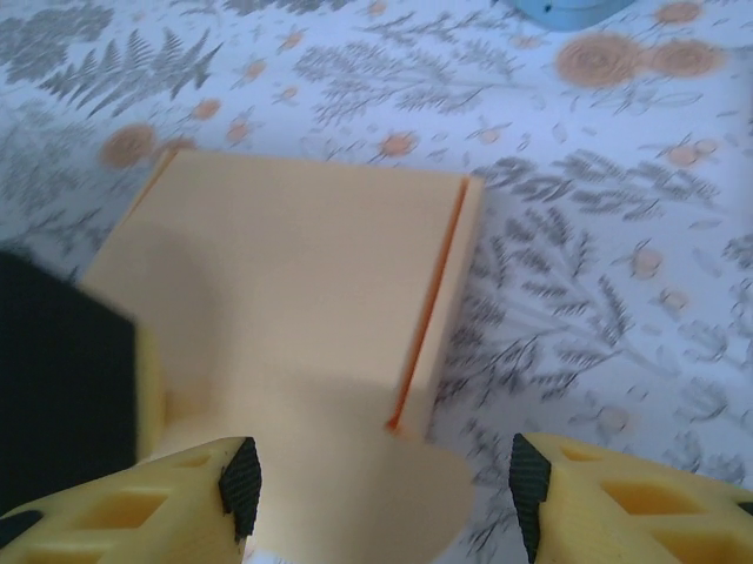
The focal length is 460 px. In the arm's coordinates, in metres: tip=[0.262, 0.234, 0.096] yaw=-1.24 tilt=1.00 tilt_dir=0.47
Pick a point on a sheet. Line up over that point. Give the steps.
Sheet: pixel (605, 331)
Spot straight below the gripper: (434, 499)
Gap right in the image ≈ 0.071 m
Gap up in the image ≈ 0.056 m
Image right, in the arm's axes = (cos(yaw), sin(yaw)) = (cos(-1.24), sin(-1.24)) = (0.325, -0.946)
Image up, in the arm's axes = (-sin(yaw), cos(yaw)) = (0.946, 0.325)
Move = gap right × image right + gap up × image up = 0.071 × (0.325, -0.946) + 0.056 × (0.946, 0.325) = (0.076, -0.049) m
New position = tip + move = (0.262, 0.234) + (0.076, -0.049) = (0.338, 0.185) m
Distance to move = √(0.076² + (-0.049)²) = 0.090 m
Lined up already (within 0.02 m)? 0.090 ≥ 0.02, so no
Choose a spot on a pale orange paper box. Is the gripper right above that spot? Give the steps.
Pale orange paper box: pixel (297, 284)
Spot straight below the gripper: (434, 499)
Gap right in the image ≈ -0.041 m
Gap up in the image ≈ 0.069 m
Image right, in the arm's axes = (cos(yaw), sin(yaw)) = (cos(-1.24), sin(-1.24)) = (0.325, -0.946)
Image up, in the arm's axes = (-sin(yaw), cos(yaw)) = (0.946, 0.325)
Move = gap right × image right + gap up × image up = -0.041 × (0.325, -0.946) + 0.069 × (0.946, 0.325) = (0.052, 0.061) m
New position = tip + move = (0.262, 0.234) + (0.052, 0.061) = (0.314, 0.295) m
Distance to move = √(0.052² + 0.061²) = 0.080 m
Lined up (within 0.02 m)? 0.080 ≥ 0.02, so no
